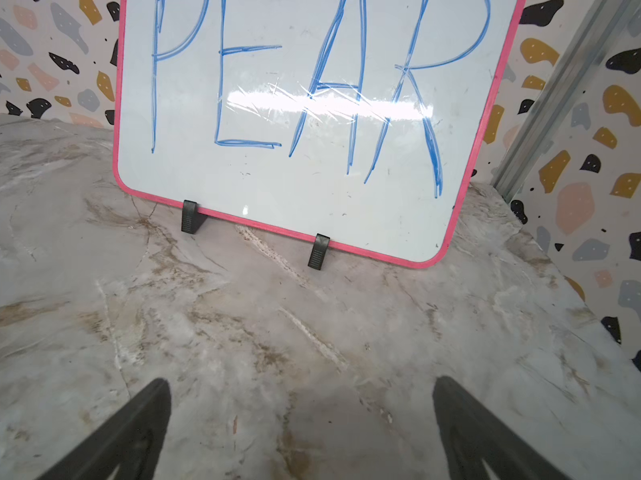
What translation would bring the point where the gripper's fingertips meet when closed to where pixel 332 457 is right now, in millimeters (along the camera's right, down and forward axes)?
(12, 69, 65)

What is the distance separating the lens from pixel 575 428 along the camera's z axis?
0.645ft

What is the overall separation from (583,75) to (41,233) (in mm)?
660

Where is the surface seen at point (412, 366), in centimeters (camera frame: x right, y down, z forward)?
(6.8, 8.9, 20.9)

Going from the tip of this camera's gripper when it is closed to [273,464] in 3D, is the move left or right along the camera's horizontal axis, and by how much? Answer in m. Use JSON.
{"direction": "left", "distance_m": 0.021}

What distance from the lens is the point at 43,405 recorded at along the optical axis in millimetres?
152

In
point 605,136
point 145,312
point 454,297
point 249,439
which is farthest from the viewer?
point 605,136

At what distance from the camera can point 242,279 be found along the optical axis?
0.799 ft

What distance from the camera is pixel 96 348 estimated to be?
0.181m

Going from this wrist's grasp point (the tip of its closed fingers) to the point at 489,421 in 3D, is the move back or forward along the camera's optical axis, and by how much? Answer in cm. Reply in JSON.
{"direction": "back", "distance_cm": 2.0}

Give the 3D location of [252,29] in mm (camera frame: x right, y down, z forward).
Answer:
(-62, -178, 240)

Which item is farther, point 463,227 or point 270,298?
point 463,227

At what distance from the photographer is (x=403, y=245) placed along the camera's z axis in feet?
0.845

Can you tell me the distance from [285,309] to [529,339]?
21.0 centimetres

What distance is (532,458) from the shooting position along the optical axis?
0.213 ft

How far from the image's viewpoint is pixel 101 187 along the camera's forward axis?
0.311 metres

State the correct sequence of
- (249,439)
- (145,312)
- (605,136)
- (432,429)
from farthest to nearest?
(605,136)
(145,312)
(432,429)
(249,439)

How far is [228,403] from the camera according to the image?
0.560ft

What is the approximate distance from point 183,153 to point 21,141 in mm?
314

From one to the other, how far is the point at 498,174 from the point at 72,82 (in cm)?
72.6

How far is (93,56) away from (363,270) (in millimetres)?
512

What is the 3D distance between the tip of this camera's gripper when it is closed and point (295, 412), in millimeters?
96

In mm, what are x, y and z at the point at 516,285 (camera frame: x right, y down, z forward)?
(199, 44, 291)

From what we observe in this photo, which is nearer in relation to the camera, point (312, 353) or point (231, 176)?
point (312, 353)

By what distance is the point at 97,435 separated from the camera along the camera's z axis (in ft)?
0.214

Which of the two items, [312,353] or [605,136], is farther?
[605,136]
